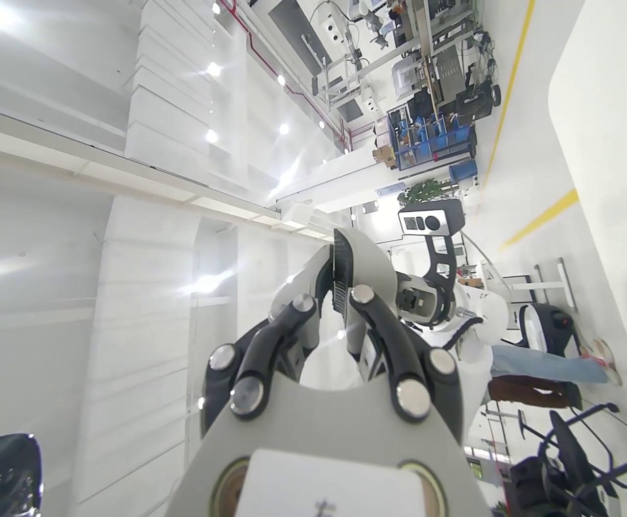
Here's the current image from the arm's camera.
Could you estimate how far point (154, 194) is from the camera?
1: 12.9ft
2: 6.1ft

1

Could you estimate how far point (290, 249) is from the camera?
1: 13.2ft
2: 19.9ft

2

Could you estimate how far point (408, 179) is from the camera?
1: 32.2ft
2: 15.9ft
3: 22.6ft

2

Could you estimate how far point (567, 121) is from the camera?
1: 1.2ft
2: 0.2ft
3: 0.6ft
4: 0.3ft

1

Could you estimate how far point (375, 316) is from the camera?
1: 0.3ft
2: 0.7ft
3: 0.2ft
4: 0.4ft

1

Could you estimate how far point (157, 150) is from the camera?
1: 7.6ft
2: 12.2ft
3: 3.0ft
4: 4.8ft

2

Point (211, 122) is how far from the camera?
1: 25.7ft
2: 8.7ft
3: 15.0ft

3

